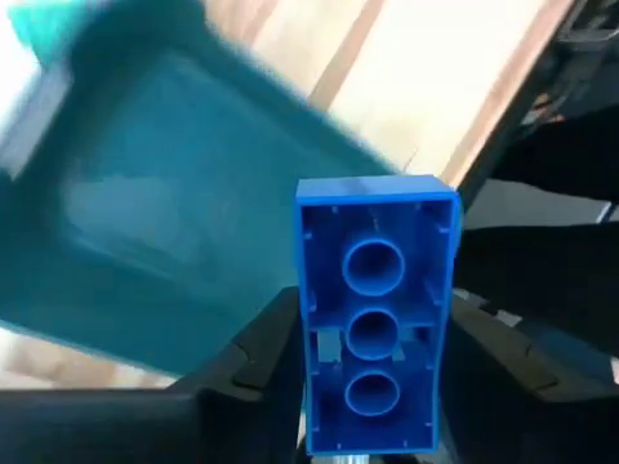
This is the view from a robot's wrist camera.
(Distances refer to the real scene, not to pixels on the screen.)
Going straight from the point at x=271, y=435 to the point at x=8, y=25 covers 222 mm.
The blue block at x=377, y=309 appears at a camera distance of 87 mm.
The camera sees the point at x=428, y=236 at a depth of 86 mm.
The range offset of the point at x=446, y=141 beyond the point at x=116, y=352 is 109 mm.
